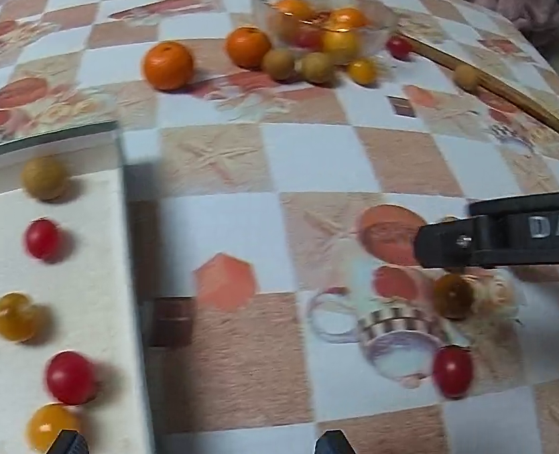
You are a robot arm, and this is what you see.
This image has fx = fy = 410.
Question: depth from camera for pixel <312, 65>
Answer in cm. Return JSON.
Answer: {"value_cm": 30.0}

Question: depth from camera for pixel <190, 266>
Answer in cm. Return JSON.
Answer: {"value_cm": 20.1}

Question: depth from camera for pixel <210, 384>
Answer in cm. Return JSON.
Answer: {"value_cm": 16.7}

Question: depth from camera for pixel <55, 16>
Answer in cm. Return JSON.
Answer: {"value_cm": 36.9}

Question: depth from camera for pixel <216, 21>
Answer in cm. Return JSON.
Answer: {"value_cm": 36.6}

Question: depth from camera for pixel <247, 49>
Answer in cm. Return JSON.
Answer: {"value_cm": 29.9}

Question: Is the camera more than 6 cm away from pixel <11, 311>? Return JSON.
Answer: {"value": true}

